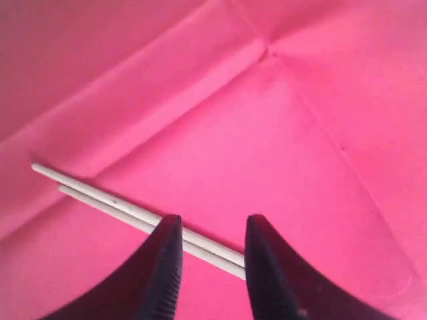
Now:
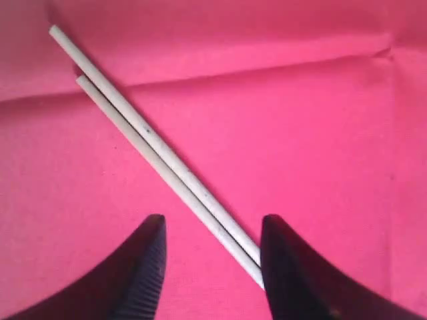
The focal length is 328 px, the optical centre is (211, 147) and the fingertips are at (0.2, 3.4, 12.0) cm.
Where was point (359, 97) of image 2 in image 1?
[266, 100]
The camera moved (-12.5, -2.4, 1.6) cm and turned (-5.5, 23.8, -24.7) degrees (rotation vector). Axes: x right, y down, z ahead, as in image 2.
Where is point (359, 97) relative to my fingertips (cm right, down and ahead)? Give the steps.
Same point in image 1: (266, 100)
Lens distortion: small
Without the rotation = (266, 100) rotated by (5.5, -23.8, 24.7) degrees = (154, 66)
Parallax in x = 154 - 359 = -205 px
Pixels from centre = 154 - 211 = -57 px
Depth = (focal length * move right - pixels from centre * move ahead) / parallax = (328 * (-12.5) - (-57) * 1.6) / (-205) = (-4100 - (-91.2)) / (-205) = -4008.8 / (-205) = 19.6 cm
Right of the camera = (x - centre x) * depth / focal length = (359 - 211) * 19.6 / 328 = 8.8 cm
Down from the camera = (y - centre y) * depth / focal length = (97 - 147) * 19.6 / 328 = -3.0 cm
From the fingertips = (right, down, depth) - fingertips = (8.8, -3.0, 19.6) - (0.2, 3.4, 12.0) = (8.6, -6.4, 7.6) cm
Is that point where the fingertips would close? no
